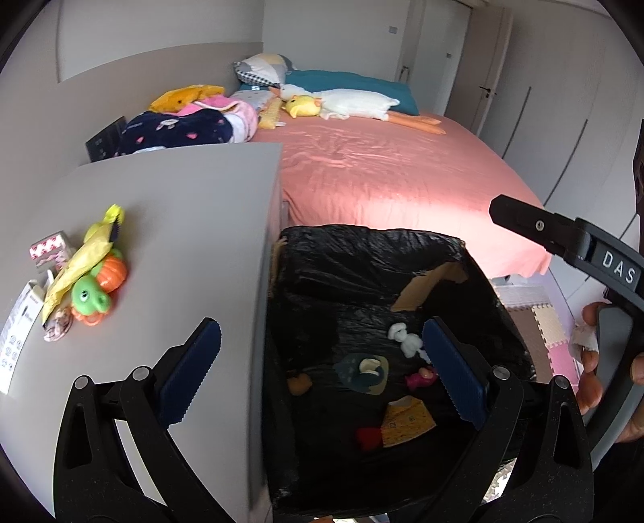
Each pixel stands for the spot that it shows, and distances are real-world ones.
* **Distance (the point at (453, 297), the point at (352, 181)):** 57 centimetres
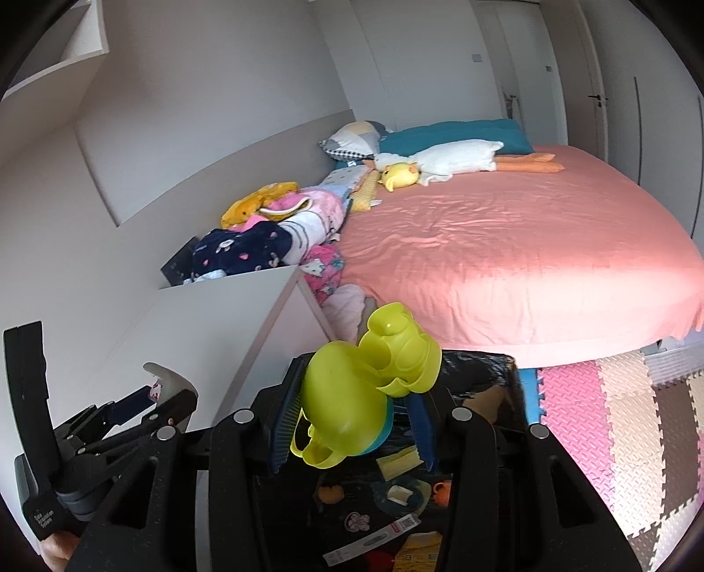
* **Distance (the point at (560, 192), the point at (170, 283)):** 152 centimetres
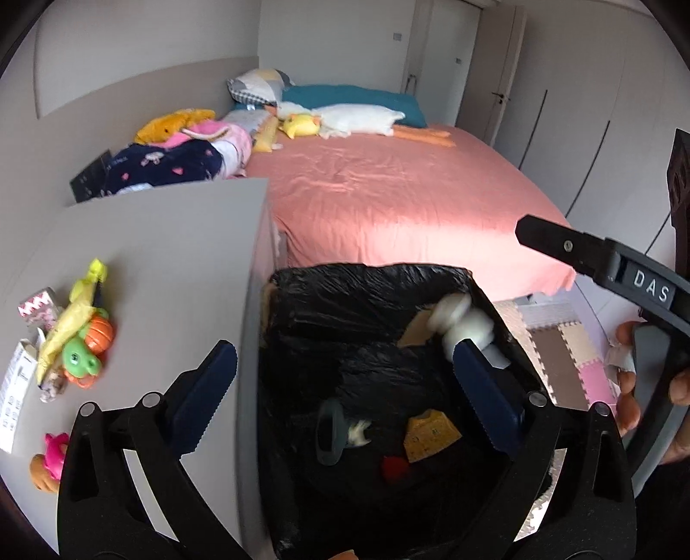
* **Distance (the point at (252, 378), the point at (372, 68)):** 305 centimetres
